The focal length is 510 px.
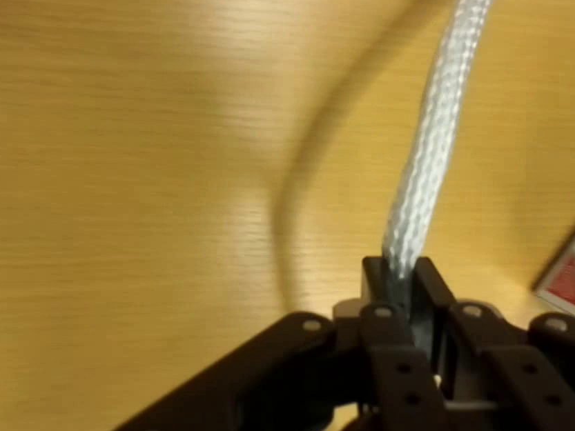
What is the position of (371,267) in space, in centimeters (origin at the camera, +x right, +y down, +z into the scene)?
(2.7, 1.6, 15.8)

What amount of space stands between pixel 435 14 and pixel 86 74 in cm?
16.6

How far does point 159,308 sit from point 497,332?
18.2 centimetres

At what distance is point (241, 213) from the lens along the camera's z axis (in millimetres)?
254

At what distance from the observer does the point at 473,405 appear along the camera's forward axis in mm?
97

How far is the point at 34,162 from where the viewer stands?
0.23 m

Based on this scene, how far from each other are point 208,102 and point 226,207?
0.05 m

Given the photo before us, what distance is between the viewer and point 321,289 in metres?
0.28

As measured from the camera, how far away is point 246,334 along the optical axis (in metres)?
0.27

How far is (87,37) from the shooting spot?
21.9 cm

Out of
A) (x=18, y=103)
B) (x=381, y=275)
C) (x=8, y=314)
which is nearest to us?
(x=381, y=275)

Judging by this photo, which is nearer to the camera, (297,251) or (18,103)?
(18,103)

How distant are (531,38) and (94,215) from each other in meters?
0.24

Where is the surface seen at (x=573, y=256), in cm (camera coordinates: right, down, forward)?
(17.3, 2.5, 29.9)

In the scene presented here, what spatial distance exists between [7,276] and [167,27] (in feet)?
0.44

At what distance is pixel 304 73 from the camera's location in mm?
242

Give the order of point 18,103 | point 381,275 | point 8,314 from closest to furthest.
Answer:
point 381,275 < point 18,103 < point 8,314

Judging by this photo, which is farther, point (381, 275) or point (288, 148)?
point (288, 148)

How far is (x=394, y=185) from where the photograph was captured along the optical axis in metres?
0.27

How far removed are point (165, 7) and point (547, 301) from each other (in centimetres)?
26.8

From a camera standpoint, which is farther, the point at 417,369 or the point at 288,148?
the point at 288,148

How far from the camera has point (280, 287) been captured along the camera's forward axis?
0.886 feet

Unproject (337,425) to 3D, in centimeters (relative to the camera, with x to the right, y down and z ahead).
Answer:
(2.9, 12.4, 29.6)
